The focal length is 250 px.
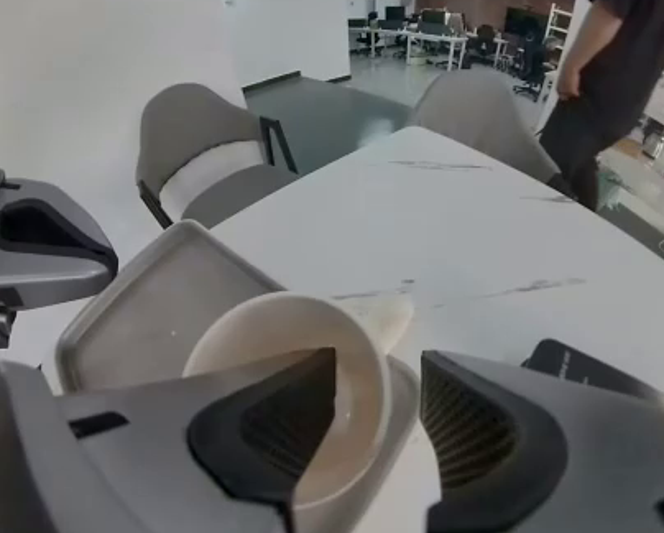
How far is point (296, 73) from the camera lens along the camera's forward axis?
333.7cm

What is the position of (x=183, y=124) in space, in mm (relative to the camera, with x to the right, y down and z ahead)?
(-568, -496, 776)

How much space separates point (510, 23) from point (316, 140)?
237.78 inches

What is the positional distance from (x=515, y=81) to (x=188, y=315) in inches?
246.55

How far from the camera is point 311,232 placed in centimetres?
28.7

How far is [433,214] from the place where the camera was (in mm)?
279

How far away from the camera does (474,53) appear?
13.665 ft

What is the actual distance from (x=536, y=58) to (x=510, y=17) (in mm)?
2213

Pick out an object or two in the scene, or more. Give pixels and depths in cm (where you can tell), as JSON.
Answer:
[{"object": "cup", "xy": [253, 334]}, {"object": "black handset", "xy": [589, 367], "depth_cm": 11.0}, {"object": "grey tray", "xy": [140, 295]}, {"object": "bench", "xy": [482, 237], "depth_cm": 24.9}]

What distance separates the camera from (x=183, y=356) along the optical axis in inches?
8.39

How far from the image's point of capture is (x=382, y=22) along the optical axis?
12.594ft

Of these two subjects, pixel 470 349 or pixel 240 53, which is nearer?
pixel 470 349

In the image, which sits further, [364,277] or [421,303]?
[364,277]

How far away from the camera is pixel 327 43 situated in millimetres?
3173

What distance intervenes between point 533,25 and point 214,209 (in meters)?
7.02

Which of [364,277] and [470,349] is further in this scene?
[364,277]

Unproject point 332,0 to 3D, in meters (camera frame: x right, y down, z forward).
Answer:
(-0.189, -4.171, 2.658)

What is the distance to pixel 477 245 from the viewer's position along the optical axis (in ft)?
0.80
